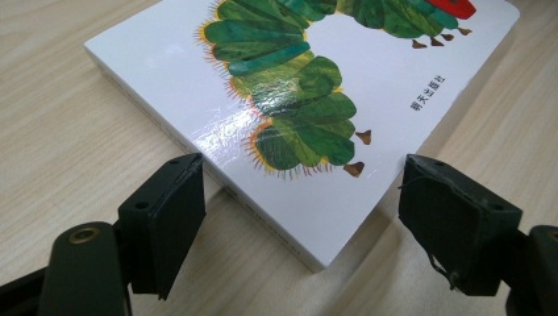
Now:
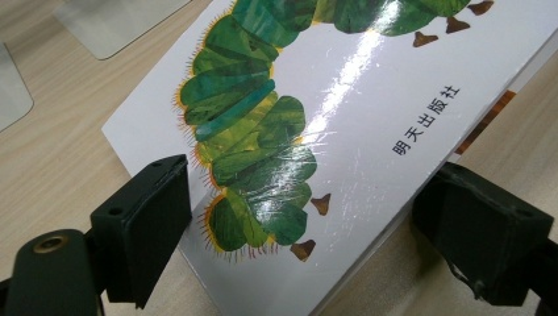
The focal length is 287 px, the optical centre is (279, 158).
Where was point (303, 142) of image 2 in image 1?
[342, 92]
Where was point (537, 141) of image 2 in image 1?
[501, 121]
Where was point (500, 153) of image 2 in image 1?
[475, 127]
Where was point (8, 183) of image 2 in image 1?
out of view
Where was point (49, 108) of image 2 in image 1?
out of view
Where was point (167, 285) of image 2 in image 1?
hidden
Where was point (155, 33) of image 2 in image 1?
out of view
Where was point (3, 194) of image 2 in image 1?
out of view
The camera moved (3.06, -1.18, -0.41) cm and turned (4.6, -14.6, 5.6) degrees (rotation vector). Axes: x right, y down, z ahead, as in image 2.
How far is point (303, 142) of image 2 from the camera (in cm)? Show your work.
Same point in image 1: (342, 92)
Lens distortion: small
With the camera's turn undone = (342, 92) rotated by (-4.6, 14.6, -5.6) degrees = (417, 101)
Shift in x = 417 - 303 = 114 px
Pixels from centre = 417 - 279 = 138 px
Depth = (focal length × move right - pixels from centre × move ahead) / shift = (287 × 3.06 - 138 × (-0.41)) / 114 = (878.22 - (-56.58)) / 114 = 934.8 / 114 = 8.2 cm
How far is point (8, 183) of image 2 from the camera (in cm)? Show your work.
Same point in image 1: out of view, so can't triangulate
Depth by eye ≈ 15.9 cm
